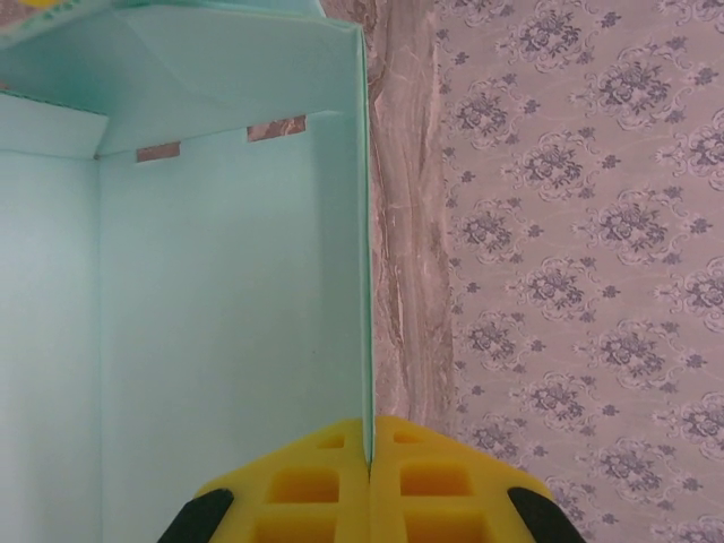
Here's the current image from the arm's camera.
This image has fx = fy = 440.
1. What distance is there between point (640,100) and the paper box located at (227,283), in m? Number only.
0.377
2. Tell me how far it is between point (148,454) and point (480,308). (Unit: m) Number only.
0.365
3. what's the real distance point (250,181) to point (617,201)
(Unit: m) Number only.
0.349
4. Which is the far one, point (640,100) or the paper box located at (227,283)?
point (640,100)
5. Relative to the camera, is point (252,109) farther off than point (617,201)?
no
